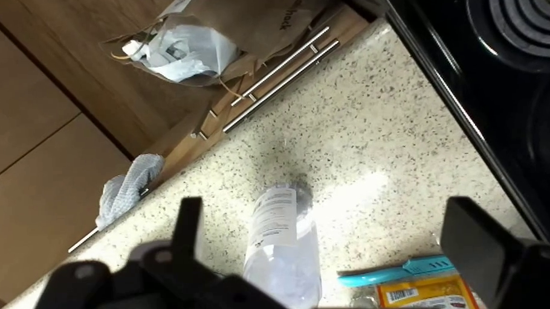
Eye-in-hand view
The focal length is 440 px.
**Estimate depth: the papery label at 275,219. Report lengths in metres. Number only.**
0.49

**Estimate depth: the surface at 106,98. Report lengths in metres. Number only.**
1.43

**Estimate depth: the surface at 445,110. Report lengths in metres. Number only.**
0.54

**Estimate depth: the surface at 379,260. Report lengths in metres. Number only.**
0.63

